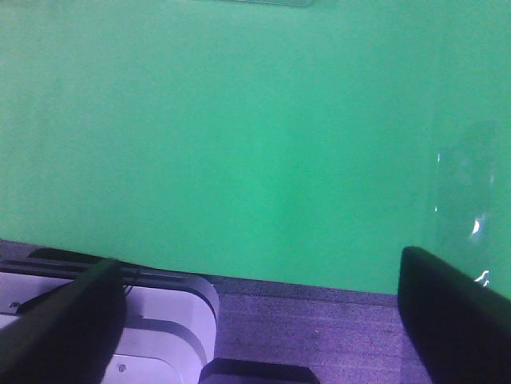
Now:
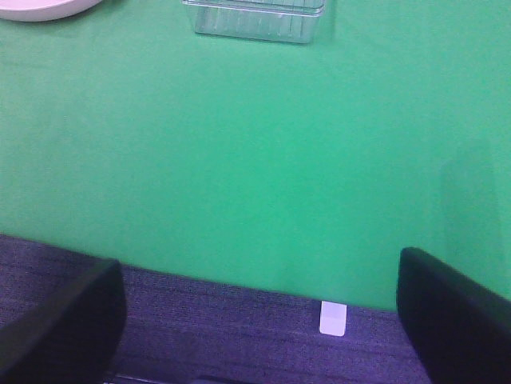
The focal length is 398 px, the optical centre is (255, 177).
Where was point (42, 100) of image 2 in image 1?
[18, 92]
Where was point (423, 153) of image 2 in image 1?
[425, 137]
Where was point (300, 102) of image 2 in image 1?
[298, 81]
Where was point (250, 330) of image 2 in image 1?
hidden
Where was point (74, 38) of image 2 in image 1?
[35, 7]
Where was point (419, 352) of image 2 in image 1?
on the gripper
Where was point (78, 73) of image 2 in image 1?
[49, 54]
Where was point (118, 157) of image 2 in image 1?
[111, 155]
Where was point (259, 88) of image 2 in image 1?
[252, 65]
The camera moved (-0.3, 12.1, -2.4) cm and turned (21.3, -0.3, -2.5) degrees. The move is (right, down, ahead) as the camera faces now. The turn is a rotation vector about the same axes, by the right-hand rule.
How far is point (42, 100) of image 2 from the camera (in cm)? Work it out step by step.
Match in image 1: (18, 92)
Lens distortion: small
Corrected for the turn = (18, 92) rotated by (-21.3, 0.3, 2.5) degrees = (25, 232)
Parallax in y = 232 - 100 = 132 px
Pixels from centre = 232 - 177 = 55 px
Depth = (focal length * move down - pixels from centre * move ahead) / parallax = (398 * 12.1 - 55 * (-2.4)) / 132 = (4815.8 - (-132)) / 132 = 4947.8 / 132 = 37.5 cm
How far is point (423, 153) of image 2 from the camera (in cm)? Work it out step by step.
Match in image 1: (425, 137)
Lens distortion: small
Corrected for the turn = (425, 137) rotated by (-21.3, 0.3, 2.5) degrees = (432, 296)
Parallax in y = 296 - 153 = 143 px
Pixels from centre = 296 - 177 = 119 px
Depth = (focal length * move down - pixels from centre * move ahead) / parallax = (398 * 12.1 - 119 * (-2.4)) / 143 = (4815.8 - (-285.6)) / 143 = 5101.4 / 143 = 35.7 cm
